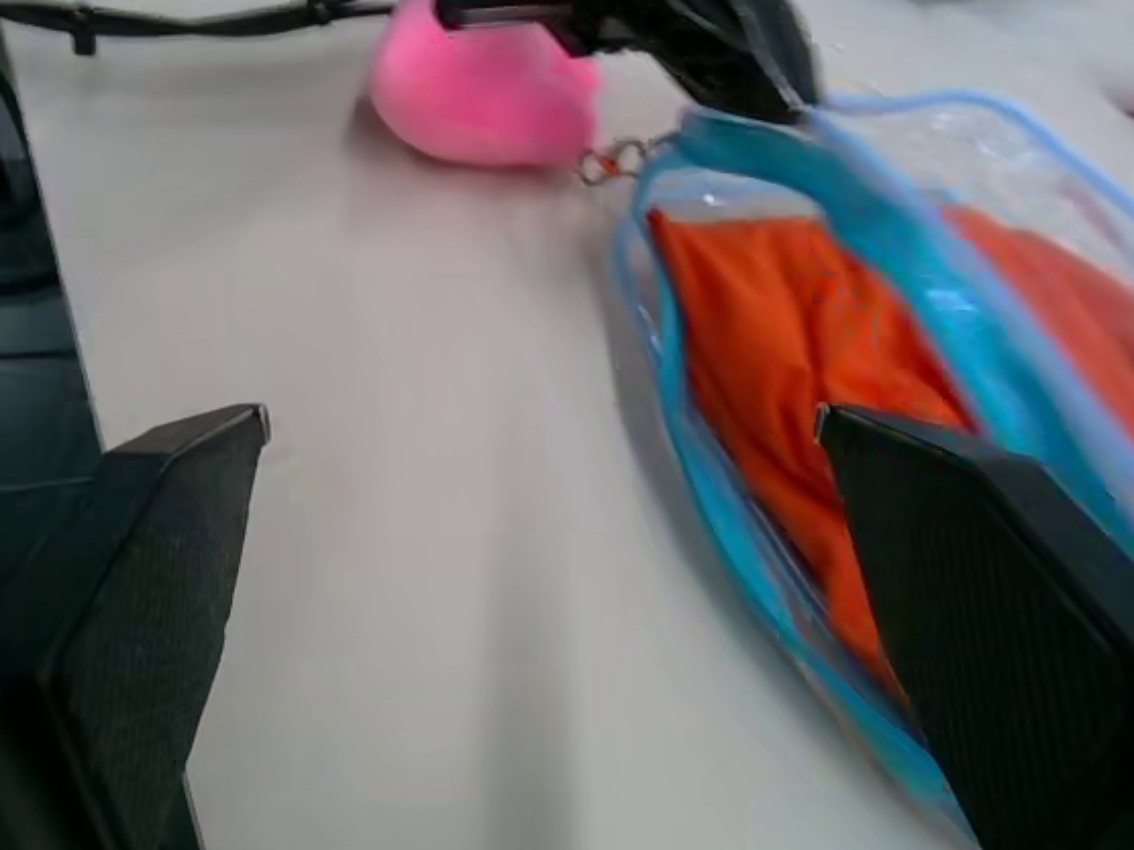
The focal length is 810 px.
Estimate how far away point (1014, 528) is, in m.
0.07
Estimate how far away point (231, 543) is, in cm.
8.8
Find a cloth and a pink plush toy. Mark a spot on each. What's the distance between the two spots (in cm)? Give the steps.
Cloth: pixel (796, 329), depth ≈ 21.2 cm
Pink plush toy: pixel (496, 98), depth ≈ 27.8 cm
Difference across the image ≈ 11.3 cm
Depth difference = 27.8 - 21.2 = 6.6 cm
Distance = sqrt(difference across the image^2 + depth difference^2) = sqrt(11.3^2 + 6.6^2) = 13.1 cm
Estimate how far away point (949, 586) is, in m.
0.07
